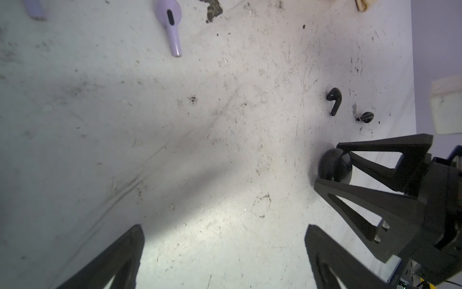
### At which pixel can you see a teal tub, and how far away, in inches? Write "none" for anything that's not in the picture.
none

